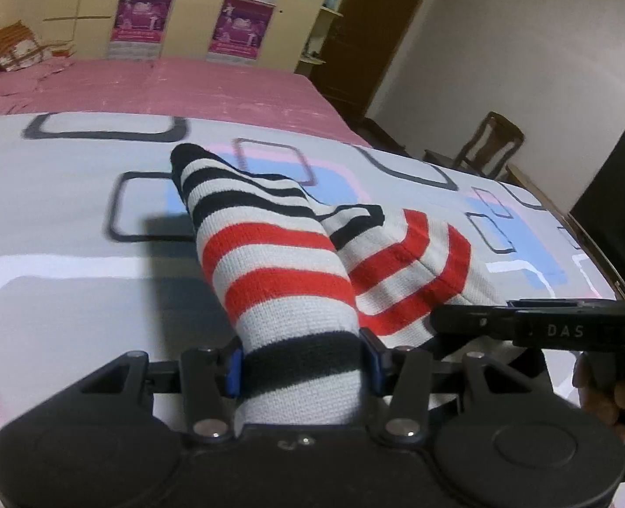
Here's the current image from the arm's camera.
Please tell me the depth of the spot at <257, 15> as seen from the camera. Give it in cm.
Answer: ~191.7 cm
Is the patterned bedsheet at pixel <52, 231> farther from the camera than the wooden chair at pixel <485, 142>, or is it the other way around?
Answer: The wooden chair
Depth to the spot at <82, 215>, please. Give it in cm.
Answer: ~24.5 cm
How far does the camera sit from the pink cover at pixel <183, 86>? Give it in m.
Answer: ~1.184 m
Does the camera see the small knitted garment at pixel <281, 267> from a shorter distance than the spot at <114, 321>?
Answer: Yes
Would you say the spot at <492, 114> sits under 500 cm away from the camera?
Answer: Yes
